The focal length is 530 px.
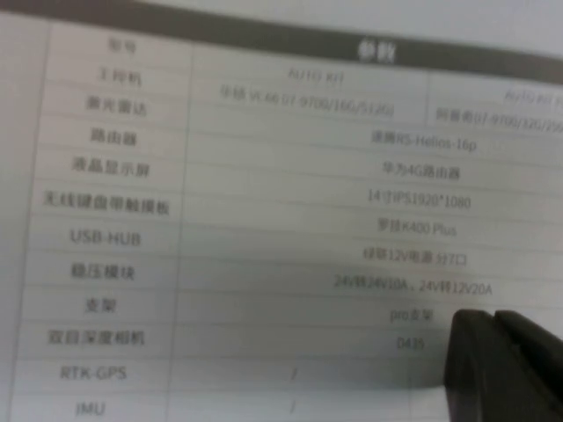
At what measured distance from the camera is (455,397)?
107 millimetres

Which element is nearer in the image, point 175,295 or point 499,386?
point 499,386

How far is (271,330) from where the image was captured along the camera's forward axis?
0.115 metres

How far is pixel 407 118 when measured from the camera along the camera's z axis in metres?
0.131

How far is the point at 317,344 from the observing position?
117 mm

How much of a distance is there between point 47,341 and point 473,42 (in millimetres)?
123

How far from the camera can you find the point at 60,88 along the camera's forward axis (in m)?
0.112

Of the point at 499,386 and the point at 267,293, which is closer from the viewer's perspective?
the point at 499,386

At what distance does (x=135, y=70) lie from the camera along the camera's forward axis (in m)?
0.117

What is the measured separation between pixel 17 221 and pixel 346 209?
0.070m

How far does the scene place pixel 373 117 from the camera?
12.9 cm

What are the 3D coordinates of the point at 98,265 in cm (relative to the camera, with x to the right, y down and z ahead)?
(-3.7, 1.0, 10.9)

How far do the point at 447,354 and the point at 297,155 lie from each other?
0.180 ft

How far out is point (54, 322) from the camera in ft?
0.348

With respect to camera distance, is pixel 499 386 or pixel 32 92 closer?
pixel 499 386

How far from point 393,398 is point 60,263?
77 millimetres

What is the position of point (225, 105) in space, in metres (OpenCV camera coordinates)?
(-0.012, -0.025, 0.120)

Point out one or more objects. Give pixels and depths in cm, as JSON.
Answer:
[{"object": "spec table", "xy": [264, 220], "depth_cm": 11.9}]
